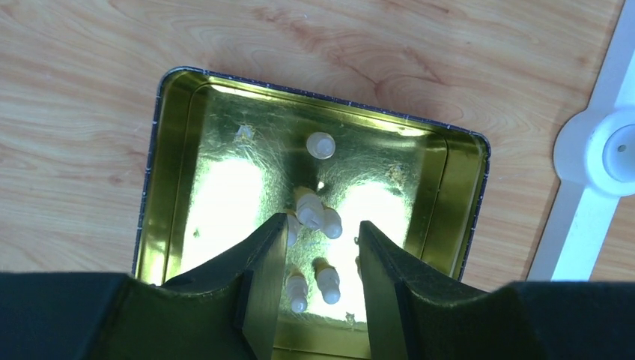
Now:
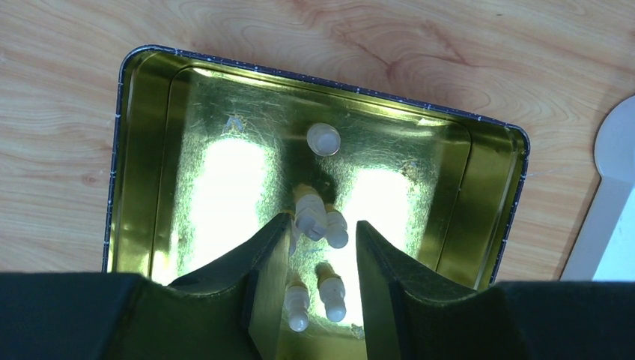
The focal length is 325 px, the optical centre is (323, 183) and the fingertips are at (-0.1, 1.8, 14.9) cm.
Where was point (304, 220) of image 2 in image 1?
[304, 212]
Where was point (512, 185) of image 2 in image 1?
[478, 183]
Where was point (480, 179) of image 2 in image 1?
[455, 180]
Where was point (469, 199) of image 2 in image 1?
[446, 198]
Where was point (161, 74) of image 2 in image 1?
[186, 89]
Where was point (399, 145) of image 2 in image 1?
[386, 151]
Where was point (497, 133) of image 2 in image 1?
[466, 140]
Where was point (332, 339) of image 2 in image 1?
[328, 326]
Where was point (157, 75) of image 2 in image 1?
[183, 90]
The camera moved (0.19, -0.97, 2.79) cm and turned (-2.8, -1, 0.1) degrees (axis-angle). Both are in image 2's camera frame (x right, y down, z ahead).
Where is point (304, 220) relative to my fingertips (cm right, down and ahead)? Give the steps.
In image 1: (304, 212)
Lens distortion: small
Without the rotation = (304, 212) rotated by (2.8, 1, -0.1) degrees = (310, 196)
Parallax in y = 196 − 220 = -24 px
Pixels from centre = 196 − 183 = 13 px
Depth = (focal length × move down − pixels from centre × move ahead) / parallax = (325 × (-0.97) − 13 × 2.79) / (-24) = (-315.25 − 36.27) / (-24) = -351.52 / (-24) = 14.6 cm
Right of the camera = (x − centre x) × depth / focal length = (304 − 323) × 14.6 / 325 = -0.9 cm
Down from the camera = (y − centre y) × depth / focal length = (220 − 183) × 14.6 / 325 = 1.7 cm
Offset = (right, down, depth) − fingertips = (-0.9, 1.7, 14.6) − (-0.1, 1.8, 14.9) = (-0.8, -0.1, -0.3) cm
Would closing now pinch that exact spot? yes
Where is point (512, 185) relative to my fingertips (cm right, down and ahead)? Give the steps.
In image 1: (478, 183)
Lens distortion: small
Without the rotation = (478, 183) rotated by (2.8, 1, -0.1) degrees = (485, 167)
Parallax in x = 485 − 512 = -27 px
Pixels from centre = 485 − 323 = 162 px
Depth = (focal length × move right − pixels from centre × move ahead) / parallax = (325 × 0.19 − 162 × 2.79) / (-27) = (61.75 − 451.98) / (-27) = -390.23 / (-27) = 14.5 cm
Right of the camera = (x − centre x) × depth / focal length = (512 − 323) × 14.5 / 325 = 8.4 cm
Down from the camera = (y − centre y) × depth / focal length = (185 − 183) × 14.5 / 325 = 0.1 cm
Offset = (right, down, depth) − fingertips = (8.4, 0.1, 14.5) − (-0.1, 1.8, 14.9) = (8.5, -1.7, -0.4) cm
Would closing now pinch that exact spot? no
